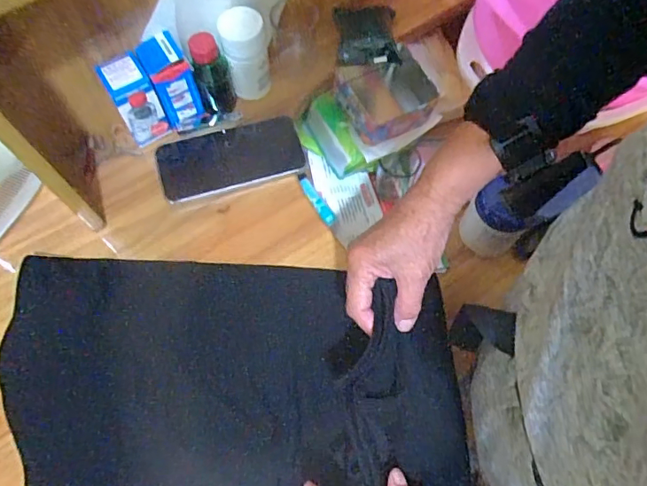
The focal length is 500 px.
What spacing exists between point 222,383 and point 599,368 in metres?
0.354

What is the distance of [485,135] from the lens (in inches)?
15.24

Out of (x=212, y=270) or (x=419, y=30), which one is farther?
(x=419, y=30)

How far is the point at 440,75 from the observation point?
0.660 metres

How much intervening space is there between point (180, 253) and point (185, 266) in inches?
0.65

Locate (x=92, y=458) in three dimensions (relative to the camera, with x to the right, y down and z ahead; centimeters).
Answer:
(-21.4, 20.0, 46.3)

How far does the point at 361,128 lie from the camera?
605mm

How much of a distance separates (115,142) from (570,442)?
21.00 inches

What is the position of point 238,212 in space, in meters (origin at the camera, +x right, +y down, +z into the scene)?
(-0.093, -0.034, 0.551)

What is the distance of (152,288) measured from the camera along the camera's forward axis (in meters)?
0.517

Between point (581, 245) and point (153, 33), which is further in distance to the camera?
point (153, 33)

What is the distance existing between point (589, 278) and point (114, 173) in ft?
1.627

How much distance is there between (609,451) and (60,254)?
50.8cm

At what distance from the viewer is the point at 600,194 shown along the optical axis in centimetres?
27.1

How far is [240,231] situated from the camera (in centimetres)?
53.9

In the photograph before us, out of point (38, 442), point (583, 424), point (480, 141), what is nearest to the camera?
point (583, 424)

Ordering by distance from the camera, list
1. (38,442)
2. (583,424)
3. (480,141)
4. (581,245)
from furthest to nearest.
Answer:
(38,442)
(480,141)
(581,245)
(583,424)

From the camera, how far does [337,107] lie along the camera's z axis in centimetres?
62.2

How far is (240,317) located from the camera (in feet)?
1.678

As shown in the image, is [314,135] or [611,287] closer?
[611,287]

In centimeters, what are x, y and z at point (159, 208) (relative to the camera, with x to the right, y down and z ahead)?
(-18.2, -3.8, 55.4)

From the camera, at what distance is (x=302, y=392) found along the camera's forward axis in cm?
48.0

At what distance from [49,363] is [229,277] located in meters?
0.194
